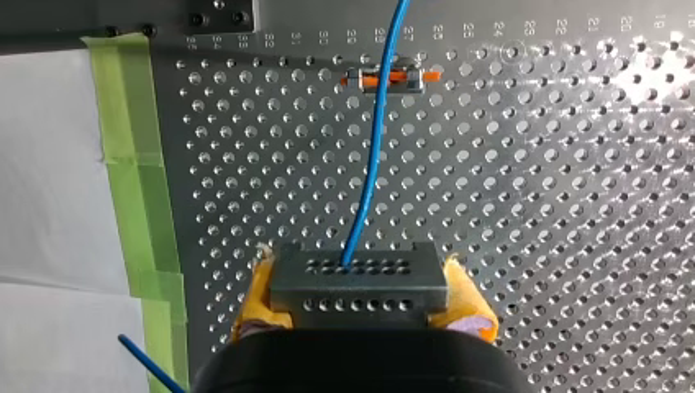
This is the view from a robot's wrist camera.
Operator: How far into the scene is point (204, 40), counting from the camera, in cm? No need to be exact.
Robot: The depth is 36 cm.
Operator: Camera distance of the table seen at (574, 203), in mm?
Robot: The camera is 356 mm from the table seen at (574, 203).
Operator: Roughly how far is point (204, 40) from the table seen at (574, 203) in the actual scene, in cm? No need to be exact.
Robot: Best guess: 29 cm.
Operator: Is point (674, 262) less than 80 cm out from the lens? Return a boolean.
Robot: True
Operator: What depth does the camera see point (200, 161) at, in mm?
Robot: Close to 390 mm.
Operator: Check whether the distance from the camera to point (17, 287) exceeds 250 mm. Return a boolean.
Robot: True
